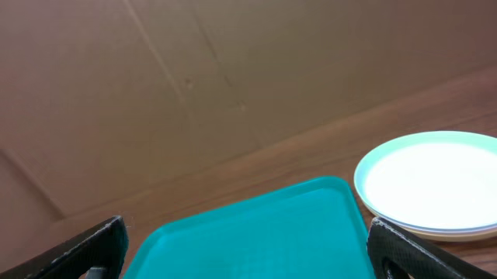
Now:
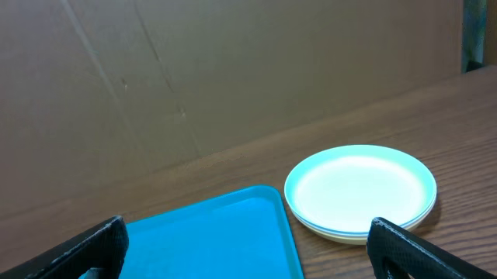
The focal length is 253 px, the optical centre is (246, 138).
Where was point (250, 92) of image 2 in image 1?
[309, 80]
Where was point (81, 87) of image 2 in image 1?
[152, 91]
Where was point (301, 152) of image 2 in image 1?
[368, 139]
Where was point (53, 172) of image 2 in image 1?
[135, 166]
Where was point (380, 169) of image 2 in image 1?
[467, 157]
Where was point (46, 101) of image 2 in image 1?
[125, 106]
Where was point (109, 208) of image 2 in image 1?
[184, 197]
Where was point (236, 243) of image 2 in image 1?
[308, 234]
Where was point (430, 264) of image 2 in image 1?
on the gripper
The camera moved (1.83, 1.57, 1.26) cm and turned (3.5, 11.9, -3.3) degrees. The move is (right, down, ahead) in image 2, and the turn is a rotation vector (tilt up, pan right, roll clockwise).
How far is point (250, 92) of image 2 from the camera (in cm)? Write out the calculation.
Match in image 1: (309, 80)
Lens distortion: small
Corrected for the turn = (309, 80) rotated by (-3.5, -11.9, 3.3) degrees = (257, 100)
Parallax in y = 100 − 92 = 8 px, too small to triangulate
Depth ≈ 59.8 cm
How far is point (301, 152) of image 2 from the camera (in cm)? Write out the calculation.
Match in image 1: (368, 139)
Lens distortion: small
Corrected for the turn = (368, 139) rotated by (-3.5, -11.9, 3.3) degrees = (308, 159)
Parallax in x = 308 − 301 = 7 px, too small to triangulate
Depth ≈ 49.7 cm
